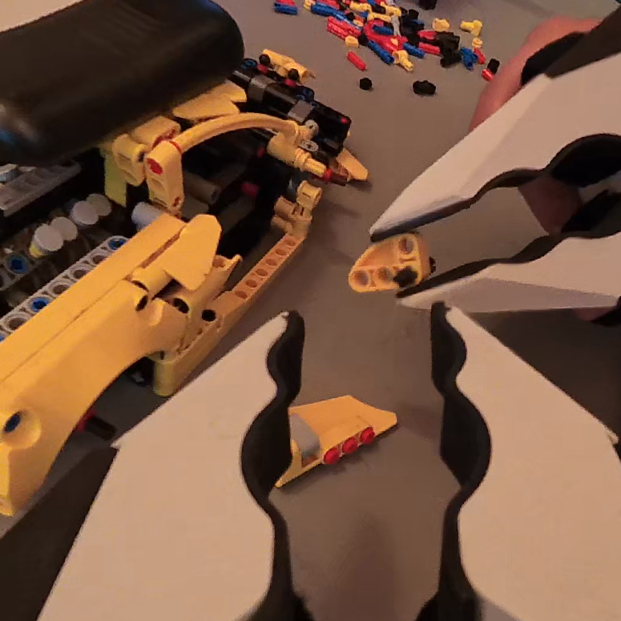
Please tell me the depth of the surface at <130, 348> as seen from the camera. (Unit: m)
Around 0.178 metres.
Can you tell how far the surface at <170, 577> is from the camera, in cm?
That's 7.3 centimetres.
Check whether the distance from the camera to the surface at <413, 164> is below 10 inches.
no
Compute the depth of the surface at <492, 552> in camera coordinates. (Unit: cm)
Roughly 7.3 centimetres from the viewpoint.
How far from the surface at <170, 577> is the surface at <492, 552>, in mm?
I get 38 millimetres.
